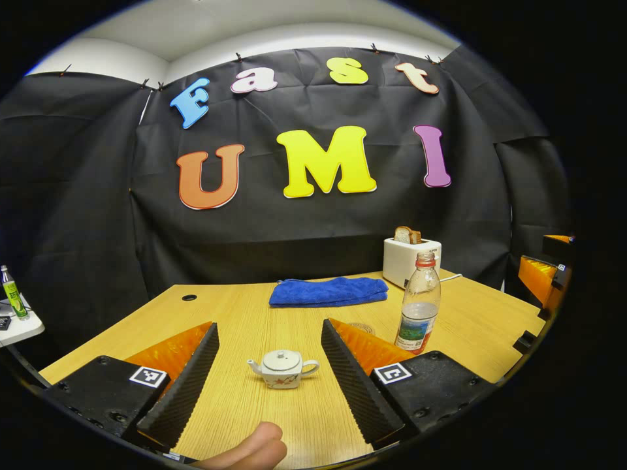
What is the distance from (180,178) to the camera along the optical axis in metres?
0.684

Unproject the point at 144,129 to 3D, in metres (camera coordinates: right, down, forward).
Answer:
(-0.784, -0.611, 0.639)

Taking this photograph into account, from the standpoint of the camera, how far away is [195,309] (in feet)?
1.574

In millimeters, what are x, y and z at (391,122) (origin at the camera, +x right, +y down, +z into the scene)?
(340, -502, 686)

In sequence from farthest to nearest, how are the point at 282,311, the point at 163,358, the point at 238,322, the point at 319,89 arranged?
the point at 319,89 → the point at 282,311 → the point at 238,322 → the point at 163,358

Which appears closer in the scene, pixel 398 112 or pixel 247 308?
pixel 247 308

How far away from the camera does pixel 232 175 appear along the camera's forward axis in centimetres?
70.7

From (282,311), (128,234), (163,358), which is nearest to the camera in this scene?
(163,358)

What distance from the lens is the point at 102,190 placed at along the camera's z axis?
18.99 inches

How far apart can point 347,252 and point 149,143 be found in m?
1.019

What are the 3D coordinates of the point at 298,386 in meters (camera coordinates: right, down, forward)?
(-0.006, 0.251, 0.231)

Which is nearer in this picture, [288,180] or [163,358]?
[163,358]

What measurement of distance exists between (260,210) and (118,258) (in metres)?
0.627

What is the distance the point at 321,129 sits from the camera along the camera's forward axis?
691 mm

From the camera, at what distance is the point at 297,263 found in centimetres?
73.0

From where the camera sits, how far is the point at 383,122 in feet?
2.254

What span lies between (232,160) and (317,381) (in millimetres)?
807

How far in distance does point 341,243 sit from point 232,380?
1.907 feet

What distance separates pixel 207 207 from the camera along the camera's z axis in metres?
0.693

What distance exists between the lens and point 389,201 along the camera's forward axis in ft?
2.324

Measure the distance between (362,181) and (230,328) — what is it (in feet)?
2.150

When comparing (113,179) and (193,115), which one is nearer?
(113,179)

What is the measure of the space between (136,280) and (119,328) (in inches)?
17.11
